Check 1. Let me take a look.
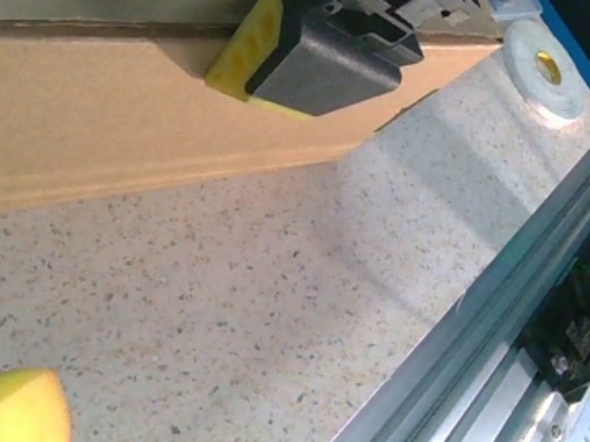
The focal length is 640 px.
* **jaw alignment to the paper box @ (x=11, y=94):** 11.6 cm left, 0.5 cm up
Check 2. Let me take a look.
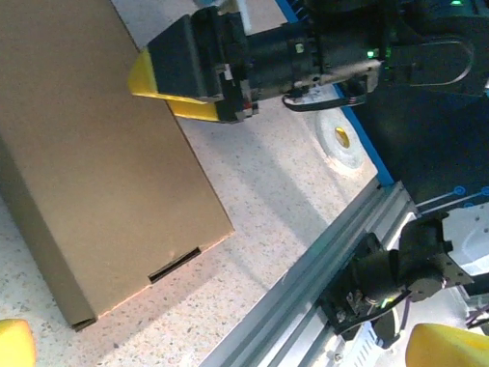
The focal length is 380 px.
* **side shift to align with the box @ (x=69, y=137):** 11.5 cm left
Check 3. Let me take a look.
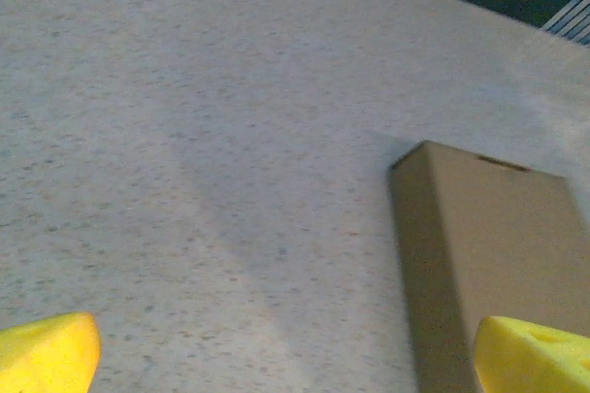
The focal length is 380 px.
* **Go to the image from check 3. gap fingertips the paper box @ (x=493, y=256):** 22.3 cm
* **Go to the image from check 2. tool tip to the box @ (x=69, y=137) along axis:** 20.9 cm
